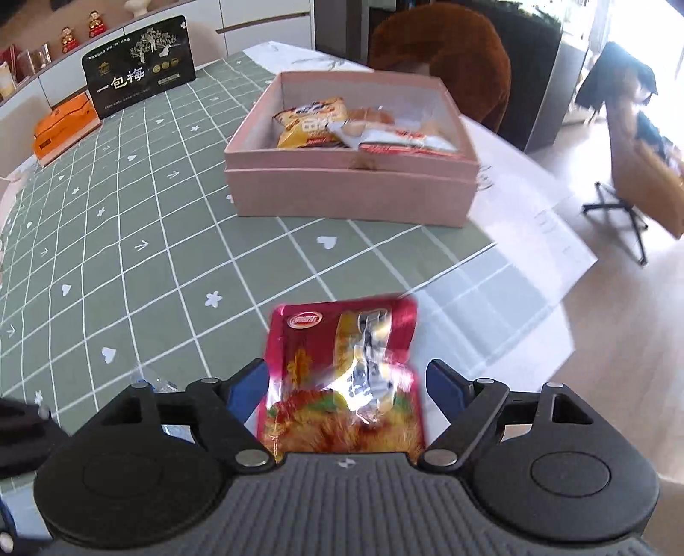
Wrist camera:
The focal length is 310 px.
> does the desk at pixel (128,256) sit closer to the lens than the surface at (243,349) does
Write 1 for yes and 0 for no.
0
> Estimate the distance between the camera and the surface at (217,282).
22.9 centimetres
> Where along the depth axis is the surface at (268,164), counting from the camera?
21.9 centimetres
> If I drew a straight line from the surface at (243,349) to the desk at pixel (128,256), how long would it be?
15.6 centimetres
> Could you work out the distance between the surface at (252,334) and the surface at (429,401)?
12.2 centimetres
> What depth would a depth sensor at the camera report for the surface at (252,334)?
20.6 centimetres
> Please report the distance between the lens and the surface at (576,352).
99.2 centimetres
